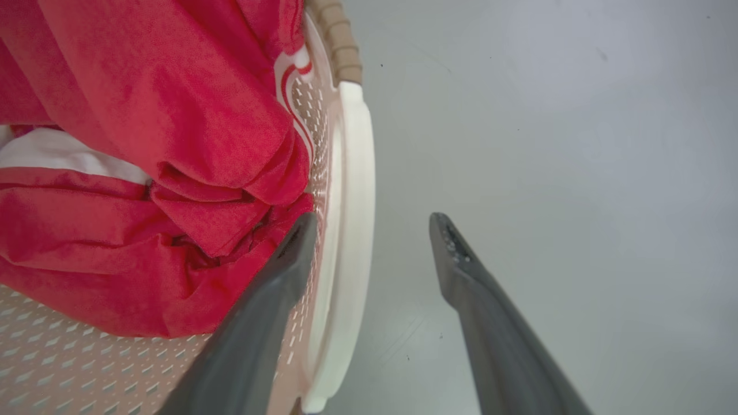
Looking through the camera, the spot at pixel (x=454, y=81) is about 29.7 centimetres away.
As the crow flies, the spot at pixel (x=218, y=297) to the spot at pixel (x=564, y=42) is 42.7 centimetres.
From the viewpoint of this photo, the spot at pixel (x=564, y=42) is 31.7 centimetres away.
